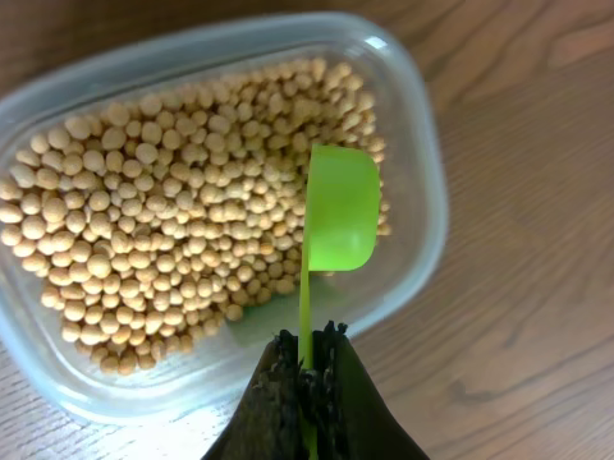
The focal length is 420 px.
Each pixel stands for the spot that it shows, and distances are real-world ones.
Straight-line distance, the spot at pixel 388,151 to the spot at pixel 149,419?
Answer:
Around 5.3 inches
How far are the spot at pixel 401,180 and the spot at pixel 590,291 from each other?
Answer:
Around 9.7 inches
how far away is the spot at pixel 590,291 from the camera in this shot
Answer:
Around 12.8 inches
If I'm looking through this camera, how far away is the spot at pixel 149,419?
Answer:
Around 5.5 inches
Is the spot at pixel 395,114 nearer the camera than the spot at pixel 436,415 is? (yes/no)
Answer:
Yes
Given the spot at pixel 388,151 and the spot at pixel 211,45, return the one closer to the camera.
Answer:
The spot at pixel 211,45
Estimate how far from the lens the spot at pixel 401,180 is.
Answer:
Around 6.8 inches
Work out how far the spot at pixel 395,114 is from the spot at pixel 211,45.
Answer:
Around 2.9 inches
